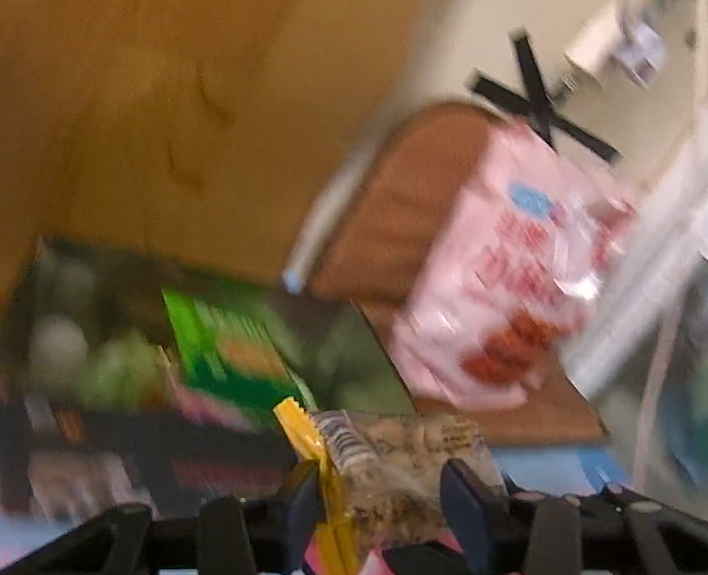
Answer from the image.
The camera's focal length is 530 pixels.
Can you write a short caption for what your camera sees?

A gripper closes around a clear and yellow packet, with other colourful packages and a dark box behind it.

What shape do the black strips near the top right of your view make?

They cross each other in an X-like shape.

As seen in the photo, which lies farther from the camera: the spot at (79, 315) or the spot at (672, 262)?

The spot at (672, 262)

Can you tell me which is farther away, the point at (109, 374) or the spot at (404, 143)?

The spot at (404, 143)

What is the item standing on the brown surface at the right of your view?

A pink snack bag

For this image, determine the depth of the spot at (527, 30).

Approximately 37.8 centimeters

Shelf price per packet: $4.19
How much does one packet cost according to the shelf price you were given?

One packet costs $4.19.

